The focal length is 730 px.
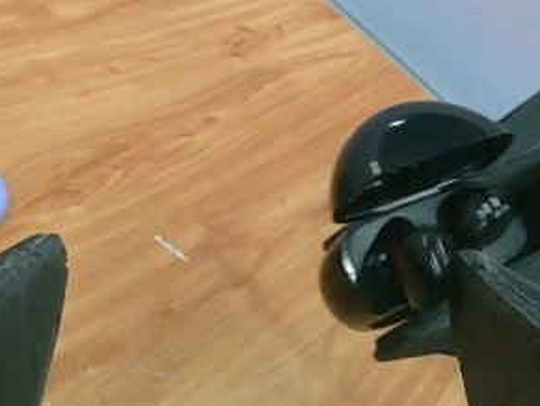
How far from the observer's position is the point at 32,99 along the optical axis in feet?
1.646

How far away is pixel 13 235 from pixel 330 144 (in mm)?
286

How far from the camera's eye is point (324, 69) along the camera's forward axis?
68.6 centimetres

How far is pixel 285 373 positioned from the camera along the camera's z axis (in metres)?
0.452

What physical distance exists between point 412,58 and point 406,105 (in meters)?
0.718

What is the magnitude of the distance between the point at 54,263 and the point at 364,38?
0.658 metres

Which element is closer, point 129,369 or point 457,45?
point 129,369

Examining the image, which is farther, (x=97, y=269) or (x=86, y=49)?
(x=86, y=49)

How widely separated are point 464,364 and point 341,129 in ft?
1.669

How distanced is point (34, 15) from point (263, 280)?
0.275 meters

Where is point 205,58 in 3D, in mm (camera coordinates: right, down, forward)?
(-55, -123, 617)

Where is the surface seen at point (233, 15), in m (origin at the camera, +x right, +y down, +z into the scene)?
(-0.035, -0.177, 0.679)

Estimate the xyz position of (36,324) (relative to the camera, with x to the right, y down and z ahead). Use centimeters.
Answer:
(-4.2, 2.2, 13.2)

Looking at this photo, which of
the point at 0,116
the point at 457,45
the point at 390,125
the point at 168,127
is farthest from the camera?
the point at 457,45

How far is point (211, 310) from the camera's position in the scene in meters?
0.457

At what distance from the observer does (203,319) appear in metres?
0.451

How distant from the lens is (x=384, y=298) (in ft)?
0.499

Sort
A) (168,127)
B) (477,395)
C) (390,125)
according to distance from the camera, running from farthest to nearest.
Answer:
(168,127), (390,125), (477,395)

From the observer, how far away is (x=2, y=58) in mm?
512

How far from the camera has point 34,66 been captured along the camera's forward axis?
1.715ft

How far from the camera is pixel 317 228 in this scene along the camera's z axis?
545 mm

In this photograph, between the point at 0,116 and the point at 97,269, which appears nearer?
the point at 97,269
